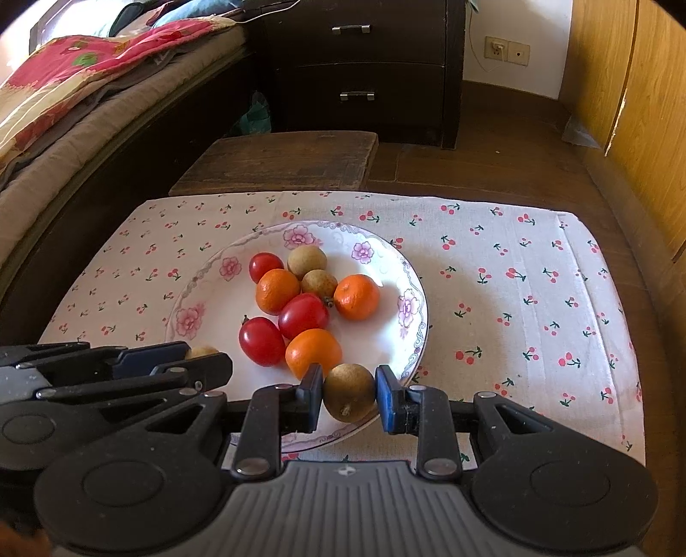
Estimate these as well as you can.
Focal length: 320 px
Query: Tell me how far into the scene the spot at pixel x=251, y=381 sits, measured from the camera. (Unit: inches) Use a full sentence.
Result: Looking through the camera, the spot at pixel x=251, y=381 is about 8.3 inches away.
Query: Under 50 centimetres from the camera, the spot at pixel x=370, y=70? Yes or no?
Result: no
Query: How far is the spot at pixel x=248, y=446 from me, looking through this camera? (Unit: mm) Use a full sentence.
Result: The distance between the lens and the spot at pixel x=248, y=446 is 64 millimetres.
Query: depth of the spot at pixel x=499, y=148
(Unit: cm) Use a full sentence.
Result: Measured from the camera, the spot at pixel x=499, y=148 is 83.8 centimetres away.
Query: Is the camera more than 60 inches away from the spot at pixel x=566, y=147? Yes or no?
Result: no
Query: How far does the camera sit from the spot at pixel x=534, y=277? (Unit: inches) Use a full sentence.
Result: The distance between the lens and the spot at pixel x=534, y=277 is 9.5 inches.
